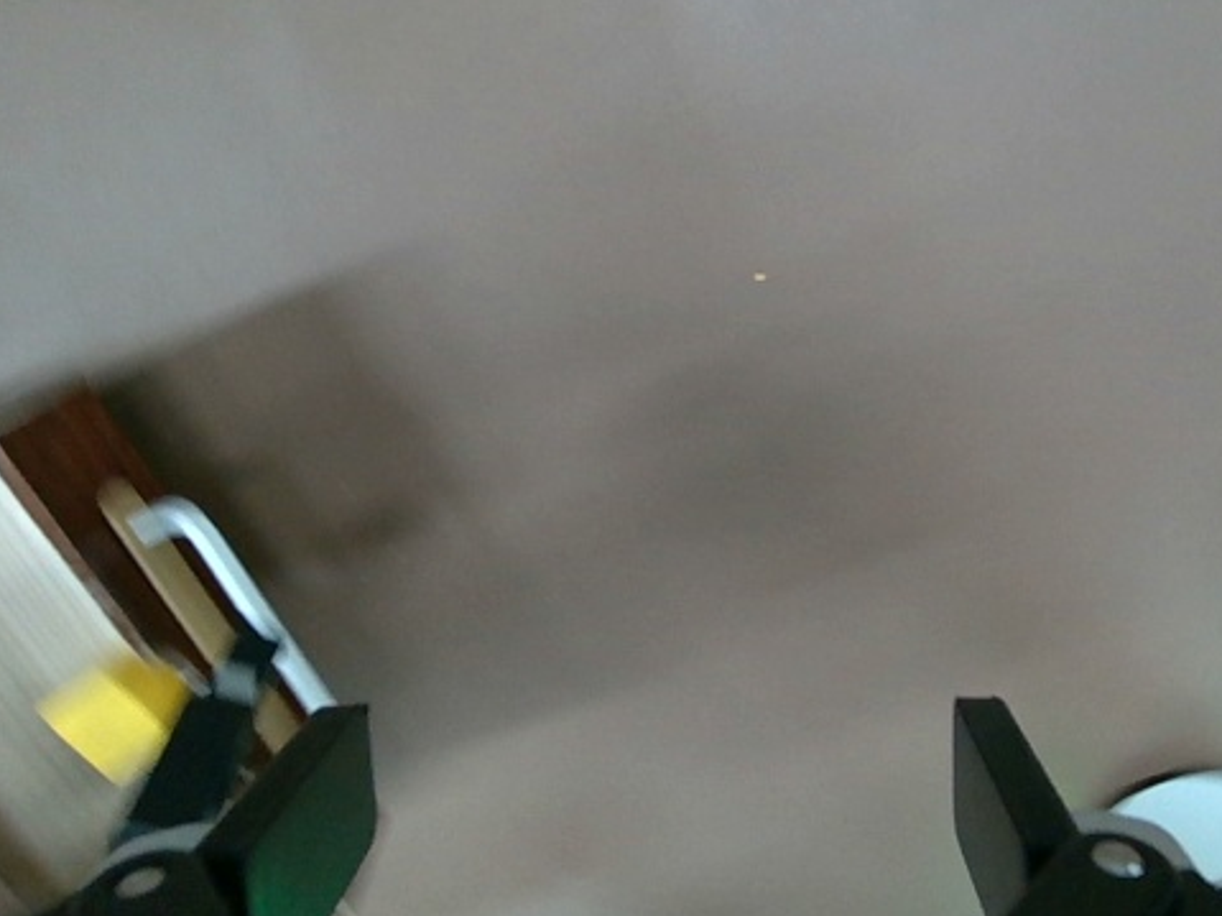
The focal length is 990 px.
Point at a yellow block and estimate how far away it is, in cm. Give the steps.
Position in the image: (116, 713)
Edge pixels: (79, 752), (164, 667)
Size in pixels = √((164 - 79)² + (752 - 667)²) = 120 px
Real size ≈ 6.2 cm
Distance from the camera = focal length × real size / size in pixels = 990 × 6.2 / 120 = 51.1 cm
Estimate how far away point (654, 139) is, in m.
0.58
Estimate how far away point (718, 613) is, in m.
0.69
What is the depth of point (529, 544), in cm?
67.6
